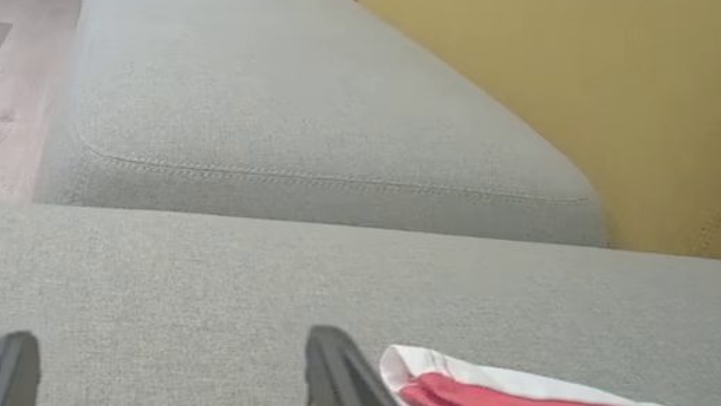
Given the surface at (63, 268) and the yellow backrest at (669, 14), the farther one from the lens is the yellow backrest at (669, 14).
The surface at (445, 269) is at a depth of 429 millimetres.
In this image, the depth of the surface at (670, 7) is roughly 805 millimetres.
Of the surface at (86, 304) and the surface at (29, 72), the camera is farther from the surface at (29, 72).
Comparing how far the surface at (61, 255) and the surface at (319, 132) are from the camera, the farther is the surface at (319, 132).
